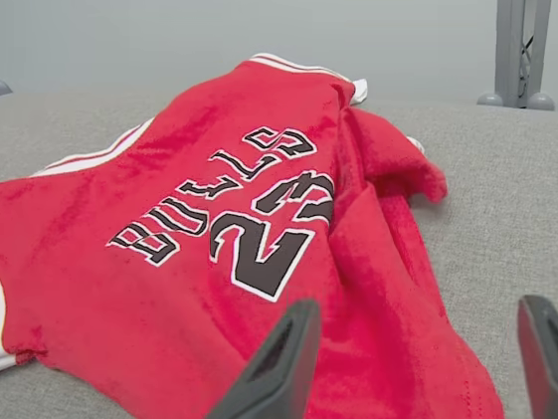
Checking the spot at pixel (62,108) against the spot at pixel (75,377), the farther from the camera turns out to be the spot at pixel (62,108).
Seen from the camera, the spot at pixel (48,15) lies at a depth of 94.1cm.
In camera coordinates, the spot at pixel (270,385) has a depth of 7.8cm.
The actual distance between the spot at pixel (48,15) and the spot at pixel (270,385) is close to 99.2cm.
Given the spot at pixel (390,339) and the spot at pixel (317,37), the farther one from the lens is the spot at pixel (317,37).
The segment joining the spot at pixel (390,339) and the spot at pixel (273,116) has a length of 22.2cm.
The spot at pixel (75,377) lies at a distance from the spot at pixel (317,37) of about 59.3cm.
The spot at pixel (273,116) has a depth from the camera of 38.6cm.
